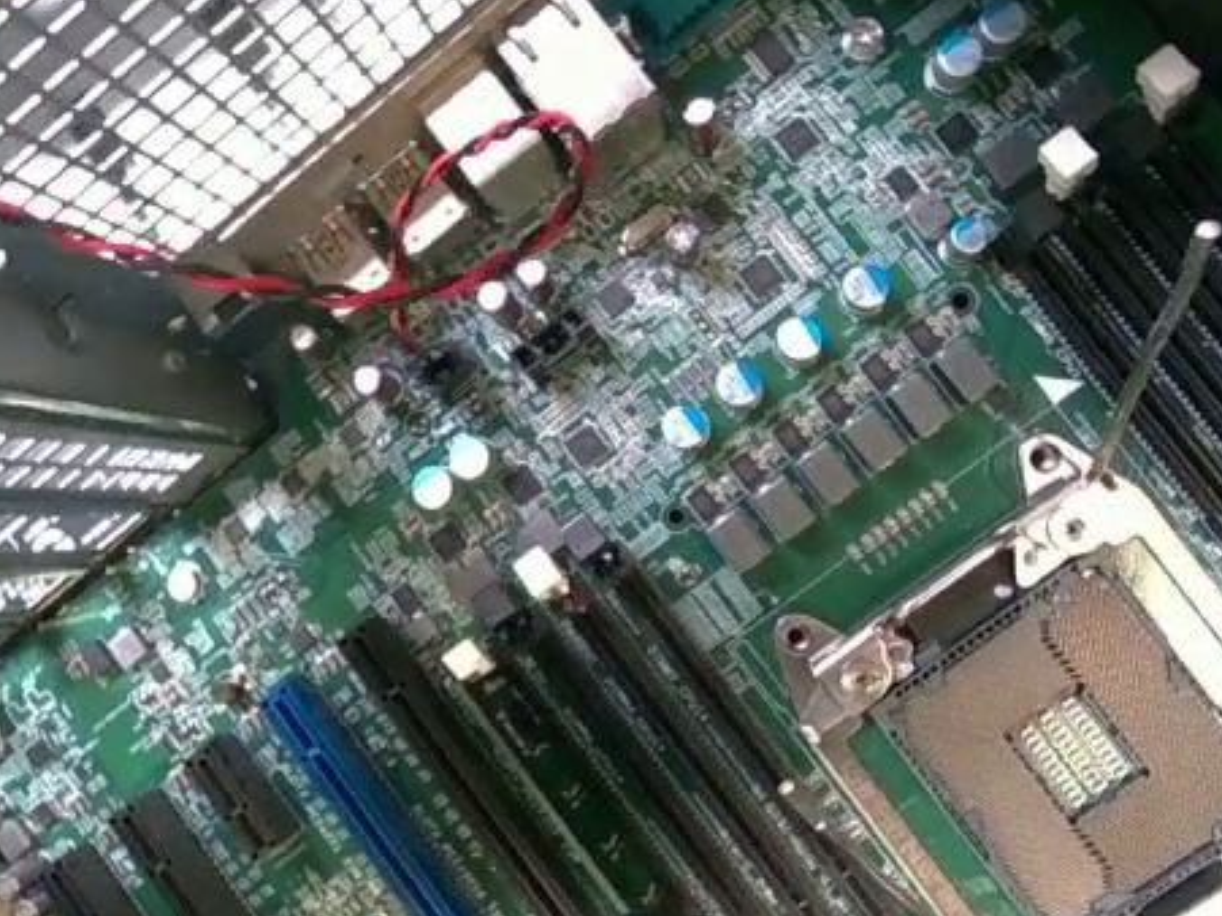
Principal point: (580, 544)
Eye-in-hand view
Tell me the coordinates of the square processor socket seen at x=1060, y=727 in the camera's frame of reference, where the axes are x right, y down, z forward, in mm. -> [90, 34, 199]
